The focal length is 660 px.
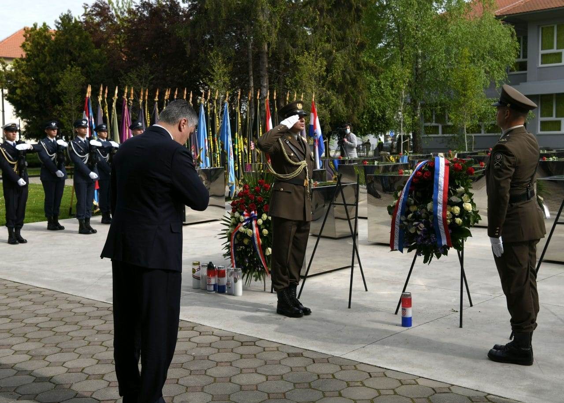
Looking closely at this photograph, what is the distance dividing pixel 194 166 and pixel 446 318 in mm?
3371

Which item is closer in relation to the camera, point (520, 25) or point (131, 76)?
point (131, 76)

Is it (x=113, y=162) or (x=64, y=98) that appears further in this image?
(x=64, y=98)

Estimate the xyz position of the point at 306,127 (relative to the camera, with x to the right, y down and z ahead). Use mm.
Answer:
(846, -2522, 22422)

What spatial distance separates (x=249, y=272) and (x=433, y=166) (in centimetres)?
273

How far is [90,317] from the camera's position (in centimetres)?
653

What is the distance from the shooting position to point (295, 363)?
16.6 feet

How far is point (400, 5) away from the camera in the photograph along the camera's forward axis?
34156 mm

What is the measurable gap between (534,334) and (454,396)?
1721 millimetres

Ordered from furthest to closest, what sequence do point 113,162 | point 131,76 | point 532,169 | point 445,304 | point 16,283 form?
point 131,76 → point 16,283 → point 445,304 → point 532,169 → point 113,162

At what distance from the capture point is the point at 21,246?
36.2 feet

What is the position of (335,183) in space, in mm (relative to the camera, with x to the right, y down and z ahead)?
(721, -244, 8812)

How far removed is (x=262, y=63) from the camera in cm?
3116

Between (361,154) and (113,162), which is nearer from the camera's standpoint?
(113,162)

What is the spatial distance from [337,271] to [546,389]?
4.31 metres

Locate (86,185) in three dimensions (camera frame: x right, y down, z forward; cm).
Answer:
(-379, -31, 1281)

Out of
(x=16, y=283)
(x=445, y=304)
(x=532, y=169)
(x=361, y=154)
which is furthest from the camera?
(x=361, y=154)

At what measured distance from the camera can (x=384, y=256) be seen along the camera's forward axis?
9.59 m

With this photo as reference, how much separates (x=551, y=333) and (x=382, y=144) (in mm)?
41853

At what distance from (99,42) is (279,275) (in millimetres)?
39264

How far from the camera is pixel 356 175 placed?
14375mm

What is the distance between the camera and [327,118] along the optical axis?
30984 mm

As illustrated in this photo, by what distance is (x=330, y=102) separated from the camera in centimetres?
3253
